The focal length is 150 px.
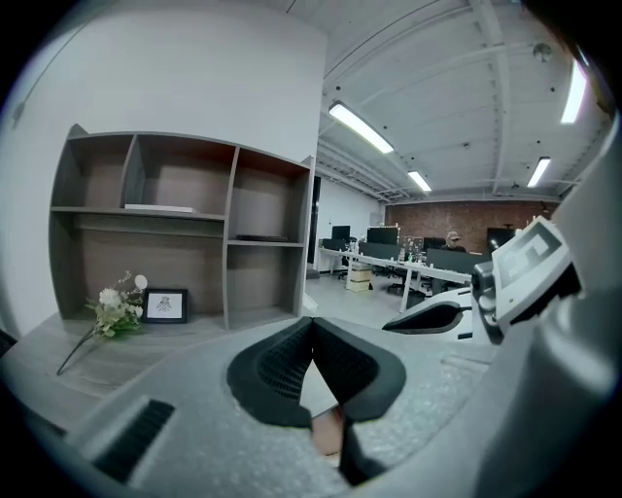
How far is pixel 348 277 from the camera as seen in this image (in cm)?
305.3

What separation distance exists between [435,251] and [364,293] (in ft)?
5.448

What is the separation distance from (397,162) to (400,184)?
1.549 meters

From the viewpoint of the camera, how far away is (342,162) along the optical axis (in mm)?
3271

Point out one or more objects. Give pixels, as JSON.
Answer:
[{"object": "drawer", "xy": [326, 430]}]

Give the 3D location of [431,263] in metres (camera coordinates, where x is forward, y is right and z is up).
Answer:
(1.662, 1.613, -0.236)

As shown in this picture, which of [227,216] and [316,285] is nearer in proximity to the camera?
[227,216]

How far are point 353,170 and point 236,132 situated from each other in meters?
3.759

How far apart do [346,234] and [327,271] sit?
4.791ft

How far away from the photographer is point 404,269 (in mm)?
2752

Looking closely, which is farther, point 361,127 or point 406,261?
point 406,261

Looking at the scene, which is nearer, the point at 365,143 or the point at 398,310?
the point at 398,310

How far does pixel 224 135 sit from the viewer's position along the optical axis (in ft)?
1.372

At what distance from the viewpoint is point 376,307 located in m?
2.206

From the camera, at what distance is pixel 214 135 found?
1.303 ft

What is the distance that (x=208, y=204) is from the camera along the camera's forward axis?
1.424ft

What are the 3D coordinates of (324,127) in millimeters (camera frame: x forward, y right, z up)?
(2079, 206, 1989)

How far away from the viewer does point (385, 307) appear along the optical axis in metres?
2.195
